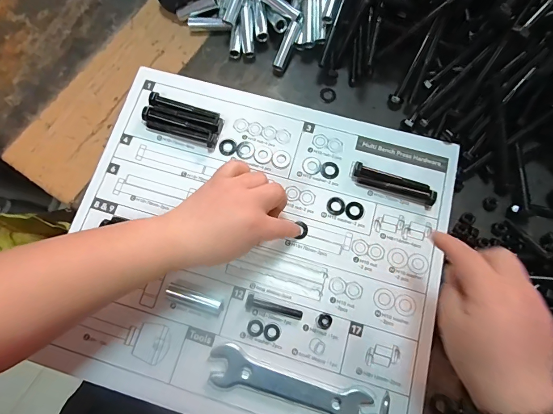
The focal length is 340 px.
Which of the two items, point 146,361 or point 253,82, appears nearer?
point 146,361

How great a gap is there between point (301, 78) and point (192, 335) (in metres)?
0.315

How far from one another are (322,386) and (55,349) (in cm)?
25.4

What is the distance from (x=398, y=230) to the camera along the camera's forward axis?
1.187 ft

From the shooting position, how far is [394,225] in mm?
362

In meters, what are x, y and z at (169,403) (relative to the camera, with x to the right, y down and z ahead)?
(-0.100, 0.182, 0.318)

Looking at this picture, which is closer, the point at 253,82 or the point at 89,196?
the point at 89,196

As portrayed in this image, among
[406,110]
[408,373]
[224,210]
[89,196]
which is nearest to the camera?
[224,210]

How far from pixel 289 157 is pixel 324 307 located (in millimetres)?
162

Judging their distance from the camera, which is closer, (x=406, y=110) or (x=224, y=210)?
(x=224, y=210)

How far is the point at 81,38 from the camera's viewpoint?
17.22 inches

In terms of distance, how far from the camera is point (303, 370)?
1.056 ft

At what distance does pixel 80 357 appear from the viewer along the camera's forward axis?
325 mm

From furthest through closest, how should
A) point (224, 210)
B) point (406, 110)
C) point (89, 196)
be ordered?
point (406, 110)
point (89, 196)
point (224, 210)

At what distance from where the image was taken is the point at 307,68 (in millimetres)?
423

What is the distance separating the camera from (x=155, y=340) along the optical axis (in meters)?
0.331

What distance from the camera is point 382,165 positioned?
38.0 centimetres

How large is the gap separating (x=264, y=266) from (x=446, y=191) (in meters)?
0.209

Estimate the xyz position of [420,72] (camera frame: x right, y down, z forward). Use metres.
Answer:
(0.161, -0.151, 0.391)

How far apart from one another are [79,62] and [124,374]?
1.222 ft

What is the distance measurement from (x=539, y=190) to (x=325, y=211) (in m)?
0.245

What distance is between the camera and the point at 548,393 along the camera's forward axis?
0.216 meters

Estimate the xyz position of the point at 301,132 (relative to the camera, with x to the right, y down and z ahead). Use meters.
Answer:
(0.028, -0.084, 0.389)
